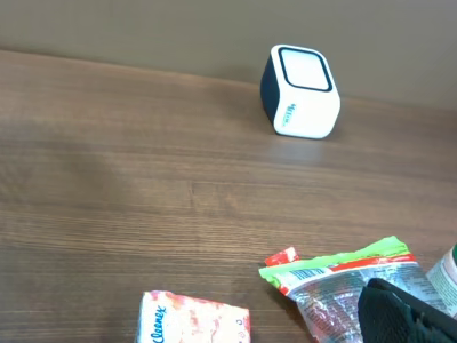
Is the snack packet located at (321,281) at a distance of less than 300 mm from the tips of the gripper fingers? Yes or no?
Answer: Yes.
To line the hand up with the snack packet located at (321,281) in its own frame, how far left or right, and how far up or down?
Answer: Right by 109 mm / down by 127 mm.
